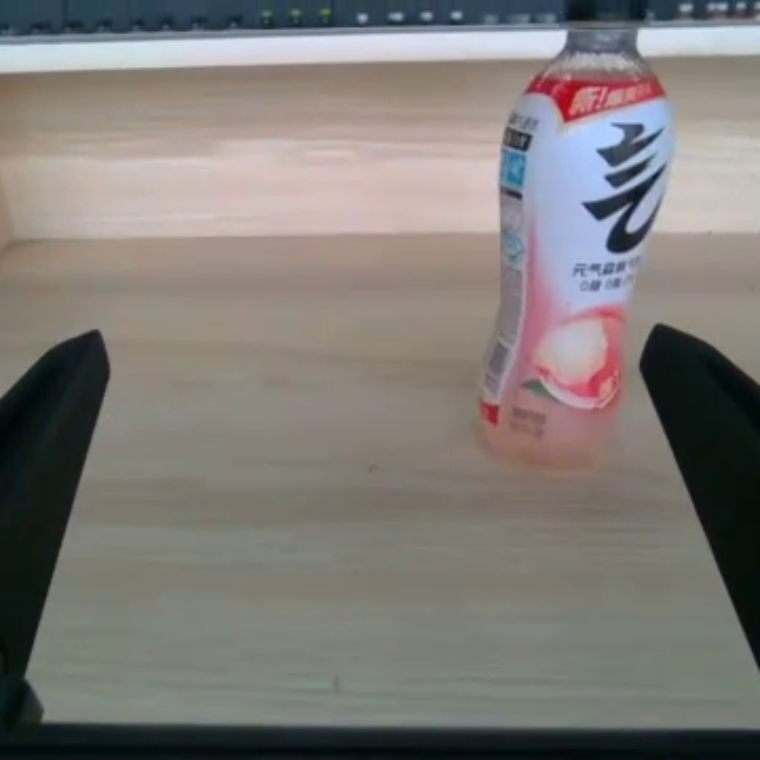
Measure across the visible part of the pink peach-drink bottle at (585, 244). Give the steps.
True size ≈ 5.8 cm
Endpoints: (501, 228), (642, 256)
Size in the image = √((642 − 501)² + (256 − 228)²) = 144 px
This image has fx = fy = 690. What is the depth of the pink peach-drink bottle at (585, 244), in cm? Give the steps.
Distance = focal length × true size ÷ size in the image = 690 × 5.8 ÷ 144 = 27.8 cm
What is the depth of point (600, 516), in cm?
31.9
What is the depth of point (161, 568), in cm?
29.4
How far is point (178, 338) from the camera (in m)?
0.471
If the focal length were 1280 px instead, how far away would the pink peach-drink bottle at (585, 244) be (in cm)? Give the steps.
Distance = focal length × true size ÷ size in the image = 1280 × 5.8 ÷ 144 = 51.6 cm
